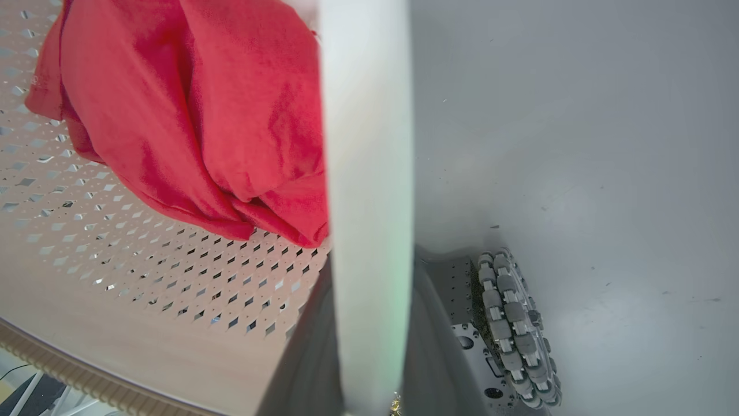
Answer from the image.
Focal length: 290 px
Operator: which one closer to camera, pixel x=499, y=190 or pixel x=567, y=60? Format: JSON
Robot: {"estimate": "pixel x=567, y=60"}
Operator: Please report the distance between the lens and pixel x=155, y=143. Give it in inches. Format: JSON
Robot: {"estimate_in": 7.1}
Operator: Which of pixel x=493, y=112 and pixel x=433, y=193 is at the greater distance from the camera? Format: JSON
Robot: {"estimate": "pixel x=433, y=193"}
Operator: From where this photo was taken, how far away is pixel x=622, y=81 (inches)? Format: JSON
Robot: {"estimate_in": 12.0}
